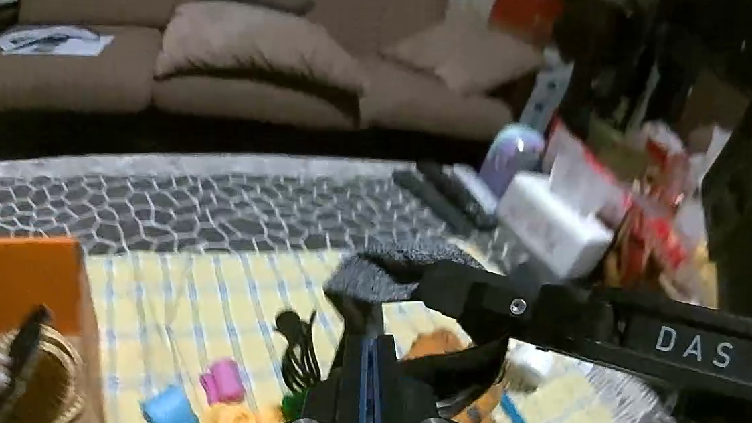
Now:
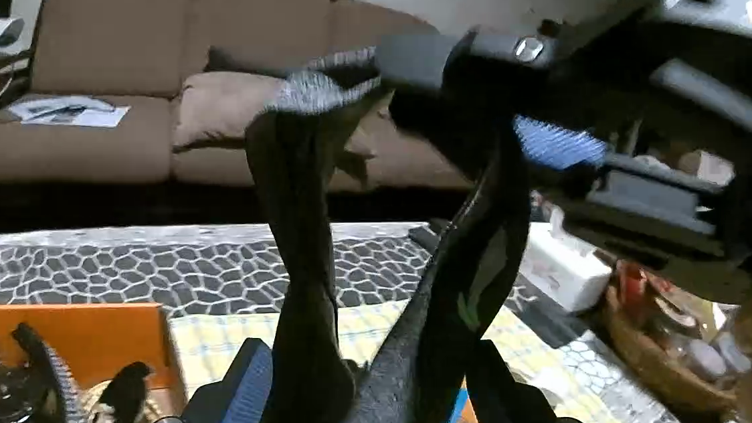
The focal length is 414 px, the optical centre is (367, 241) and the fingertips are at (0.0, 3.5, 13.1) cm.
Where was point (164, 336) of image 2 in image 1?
[77, 277]
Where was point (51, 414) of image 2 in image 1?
out of view
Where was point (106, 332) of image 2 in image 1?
[20, 271]
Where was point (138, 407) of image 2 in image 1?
[27, 357]
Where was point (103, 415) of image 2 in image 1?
out of view
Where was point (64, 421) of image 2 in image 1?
out of view
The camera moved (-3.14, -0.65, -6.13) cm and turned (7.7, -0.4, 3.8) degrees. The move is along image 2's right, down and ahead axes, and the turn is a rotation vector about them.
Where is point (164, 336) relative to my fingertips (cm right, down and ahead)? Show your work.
In image 1: (77, 277)
Lens distortion: too large to triangulate
Depth ≈ 29.2 cm
Right of the camera ≈ -16.0 cm
Down from the camera ≈ 7.5 cm
From the fingertips = (right, down, depth) − fingertips = (-16.0, 7.5, 29.2) − (0.0, 3.5, 13.1) = (-16.0, 4.0, 16.1) cm
Would the fingertips close on that exact spot? no
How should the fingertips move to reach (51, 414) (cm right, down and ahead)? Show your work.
In image 1: out of view, so can't triangulate
Depth ≈ 20.4 cm
Right of the camera ≈ -21.8 cm
Down from the camera ≈ 11.9 cm
From the fingertips = (right, down, depth) − fingertips = (-21.8, 11.9, 20.4) − (0.0, 3.5, 13.1) = (-21.8, 8.4, 7.3) cm
Would the fingertips close on that exact spot? no
